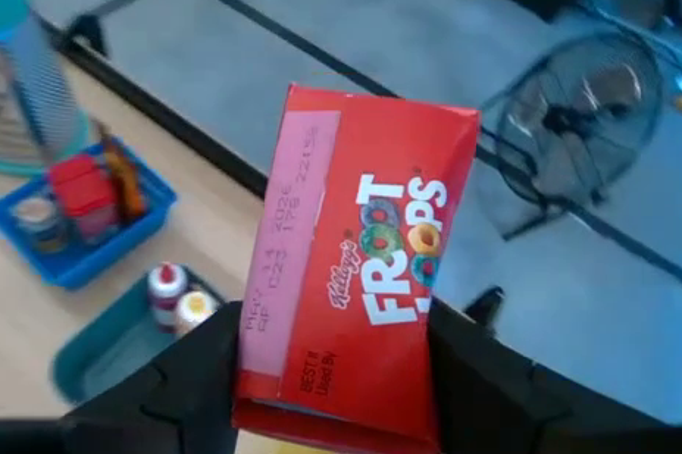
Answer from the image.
Measured against the small bottle located at [168, 275], the red cereal carton located at [374, 155] falls to the right in the image.
Pushing the red cereal carton located at [374, 155] to the small bottle located at [168, 275] moves it, in depth from the camera, farther
Vertical direction in the photo, the red cereal carton located at [374, 155] to the small bottle located at [168, 275]: down.
